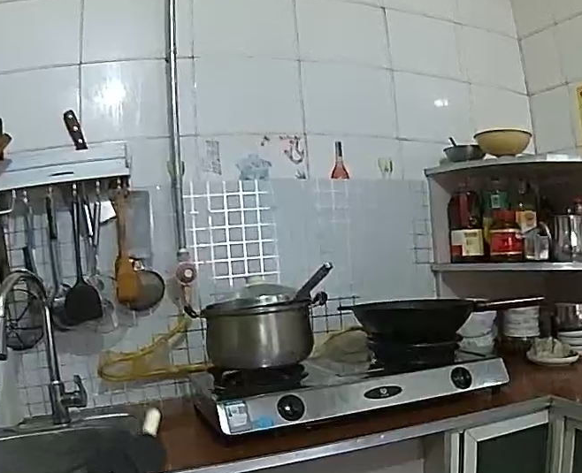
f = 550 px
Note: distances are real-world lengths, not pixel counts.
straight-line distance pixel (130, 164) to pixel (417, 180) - 3.0 feet
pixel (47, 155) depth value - 4.5 feet
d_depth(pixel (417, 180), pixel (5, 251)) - 1.6 feet
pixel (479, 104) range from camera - 6.2 feet
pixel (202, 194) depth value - 5.0 feet
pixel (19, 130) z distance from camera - 4.5 feet
